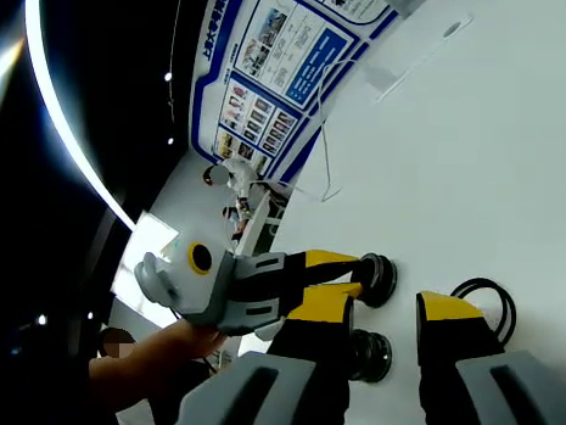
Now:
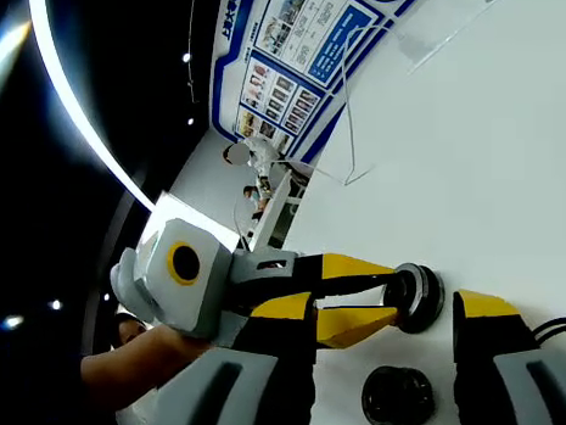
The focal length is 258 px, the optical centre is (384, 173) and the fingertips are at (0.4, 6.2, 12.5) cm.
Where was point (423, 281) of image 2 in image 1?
[379, 265]
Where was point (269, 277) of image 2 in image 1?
[266, 271]
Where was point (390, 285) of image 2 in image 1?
[355, 270]
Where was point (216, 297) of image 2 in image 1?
[222, 289]
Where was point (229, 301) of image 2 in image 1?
[233, 293]
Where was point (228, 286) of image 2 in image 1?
[232, 281]
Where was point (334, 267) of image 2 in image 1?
[314, 259]
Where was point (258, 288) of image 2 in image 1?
[258, 281]
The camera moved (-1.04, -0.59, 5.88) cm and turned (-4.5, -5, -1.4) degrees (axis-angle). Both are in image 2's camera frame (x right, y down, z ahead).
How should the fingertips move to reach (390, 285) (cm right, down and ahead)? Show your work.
Same point in image 1: (355, 270)
Lens distortion: small
With the camera's turn undone = (355, 270) rotated by (4.5, 5, 1.4) degrees = (376, 247)
Disparity in y = 247 - 285 = -38 px
Pixels from centre = 247 - 173 = 74 px
Depth = (focal length · move down - pixels from centre · move ahead) / disparity = (258 · (-0.59) - 74 · 5.88) / (-38) = (-152.22 - 435.12) / (-38) = -587.34 / (-38) = 15.5 cm
Right of the camera ≈ 0.3 cm
Down from the camera ≈ 7.2 cm
From the fingertips = (right, down, depth) - fingertips = (0.3, 7.2, 15.5) - (0.4, 6.2, 12.5) = (-0.1, 1.0, 3.0) cm
Between the fingers? no
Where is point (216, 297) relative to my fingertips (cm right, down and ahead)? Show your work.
Same point in image 1: (222, 289)
Lens distortion: too large to triangulate
Depth by eye ≈ 13.4 cm
Right of the camera ≈ -11.6 cm
Down from the camera ≈ 8.5 cm
From the fingertips = (right, down, depth) - fingertips = (-11.6, 8.5, 13.4) - (0.4, 6.2, 12.5) = (-12.0, 2.3, 0.9) cm
Between the fingers? no
